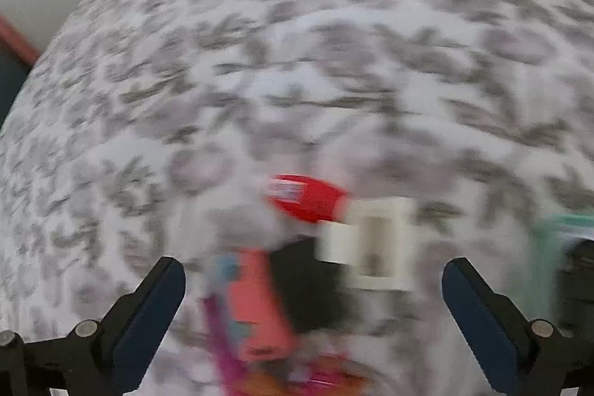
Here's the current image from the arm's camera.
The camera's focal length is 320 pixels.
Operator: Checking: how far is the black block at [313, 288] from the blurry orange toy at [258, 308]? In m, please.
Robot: 0.041 m
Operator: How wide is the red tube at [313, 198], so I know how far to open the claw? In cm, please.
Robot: 2.9 cm
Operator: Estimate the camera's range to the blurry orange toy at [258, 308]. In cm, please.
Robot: 17.9 cm
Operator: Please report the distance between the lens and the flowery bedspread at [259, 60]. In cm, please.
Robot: 28.1 cm
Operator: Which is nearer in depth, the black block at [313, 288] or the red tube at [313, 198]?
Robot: the black block
